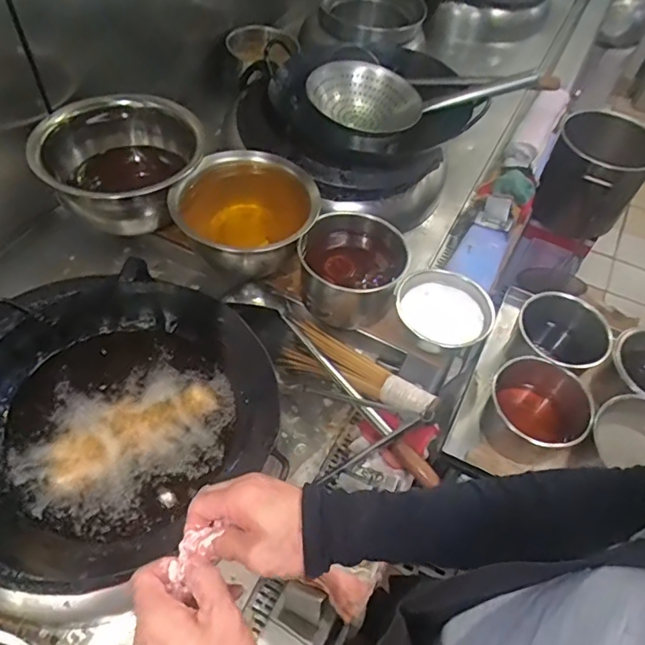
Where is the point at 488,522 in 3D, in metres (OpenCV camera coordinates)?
(0.138, 0.167, 0.438)

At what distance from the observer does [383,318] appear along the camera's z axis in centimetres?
91.9

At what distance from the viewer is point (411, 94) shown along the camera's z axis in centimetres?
119.7

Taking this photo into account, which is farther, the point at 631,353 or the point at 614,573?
the point at 631,353

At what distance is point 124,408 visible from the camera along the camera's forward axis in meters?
0.786

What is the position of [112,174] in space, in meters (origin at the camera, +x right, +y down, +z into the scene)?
(-0.454, -0.321, 1.138)

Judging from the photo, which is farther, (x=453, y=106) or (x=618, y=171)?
(x=618, y=171)

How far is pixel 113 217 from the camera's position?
992mm

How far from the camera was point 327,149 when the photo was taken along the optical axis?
121.0 centimetres

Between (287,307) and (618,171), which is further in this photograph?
(618,171)

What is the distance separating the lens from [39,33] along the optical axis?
101.9 centimetres

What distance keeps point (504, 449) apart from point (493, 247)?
0.444 m

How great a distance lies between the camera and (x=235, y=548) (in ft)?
1.387

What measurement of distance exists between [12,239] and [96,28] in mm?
471

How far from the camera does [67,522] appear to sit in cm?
68.8

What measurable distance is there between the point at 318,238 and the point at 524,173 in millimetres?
500

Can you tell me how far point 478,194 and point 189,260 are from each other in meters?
0.663

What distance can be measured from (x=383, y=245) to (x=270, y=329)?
267mm

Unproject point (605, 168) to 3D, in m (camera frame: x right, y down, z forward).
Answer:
(0.785, -0.427, 1.460)

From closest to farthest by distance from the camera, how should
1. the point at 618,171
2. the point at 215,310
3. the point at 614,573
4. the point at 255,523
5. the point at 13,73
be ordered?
the point at 614,573 < the point at 255,523 < the point at 215,310 < the point at 13,73 < the point at 618,171

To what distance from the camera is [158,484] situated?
0.725 meters

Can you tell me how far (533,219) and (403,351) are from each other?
0.987 meters

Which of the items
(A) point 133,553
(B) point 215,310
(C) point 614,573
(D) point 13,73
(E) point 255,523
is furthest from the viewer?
(D) point 13,73
